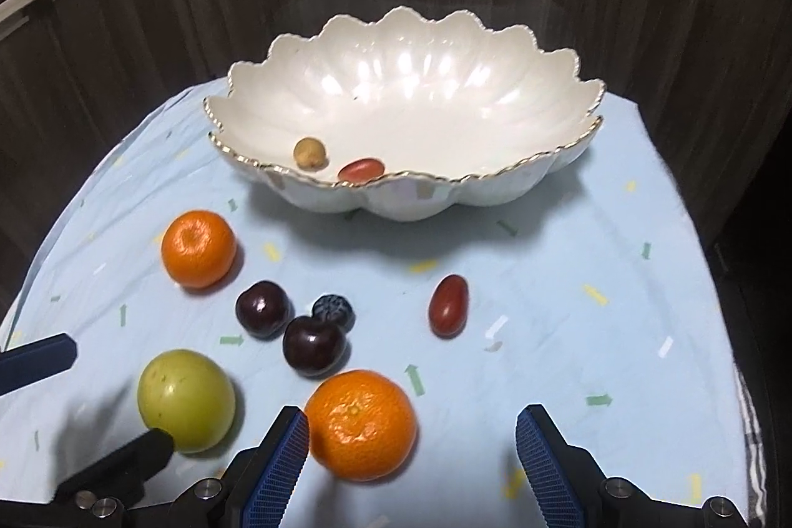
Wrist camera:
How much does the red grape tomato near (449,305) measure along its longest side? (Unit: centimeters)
About 3.4 cm.
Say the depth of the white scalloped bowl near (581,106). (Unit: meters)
About 0.220 m.
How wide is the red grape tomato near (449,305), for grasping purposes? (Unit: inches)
About 0.8 in.
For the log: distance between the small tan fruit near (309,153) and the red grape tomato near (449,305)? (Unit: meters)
About 0.148 m.
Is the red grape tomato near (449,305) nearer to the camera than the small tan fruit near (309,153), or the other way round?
The red grape tomato.
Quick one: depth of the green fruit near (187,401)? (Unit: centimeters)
About 13.8 cm.
